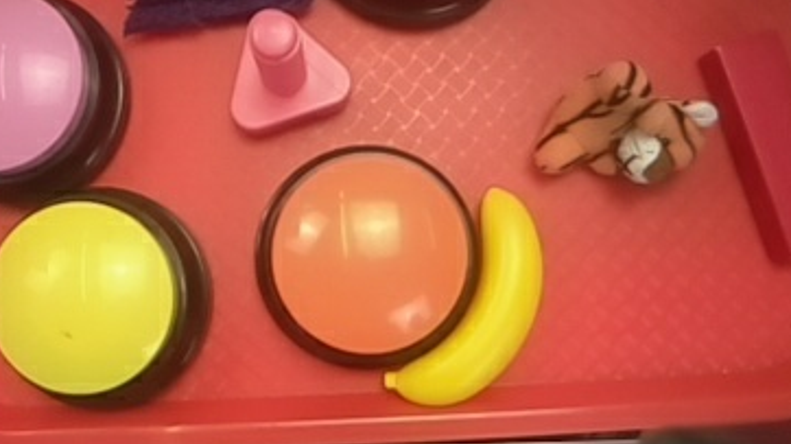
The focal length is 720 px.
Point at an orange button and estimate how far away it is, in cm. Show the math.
Pixel: (370, 252)
Opposite edges: (367, 147), (367, 366)
Apparent size = 366 − 147 = 219 px
Actual size ≈ 8.1 cm
Distance from the camera = focal length × actual size ÷ apparent size = 720 × 8.1 ÷ 219 = 26.6 cm
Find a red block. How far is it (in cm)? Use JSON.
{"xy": [774, 147], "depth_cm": 28.2}
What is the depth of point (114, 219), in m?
0.261
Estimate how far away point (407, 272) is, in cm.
25.9
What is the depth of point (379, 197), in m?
0.259
